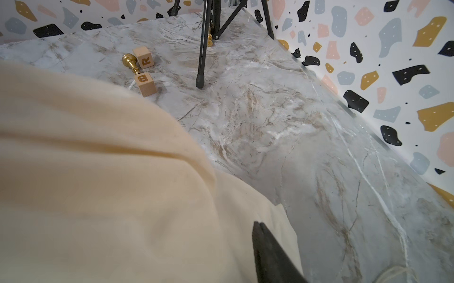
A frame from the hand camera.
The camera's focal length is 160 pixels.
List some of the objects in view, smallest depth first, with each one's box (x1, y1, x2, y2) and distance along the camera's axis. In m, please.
- wooden letter block: [135, 72, 157, 97], 0.311 m
- gold chess piece: [122, 53, 141, 75], 0.345 m
- wooden letter block: [133, 46, 154, 69], 0.356 m
- black tripod: [171, 0, 274, 88], 0.411 m

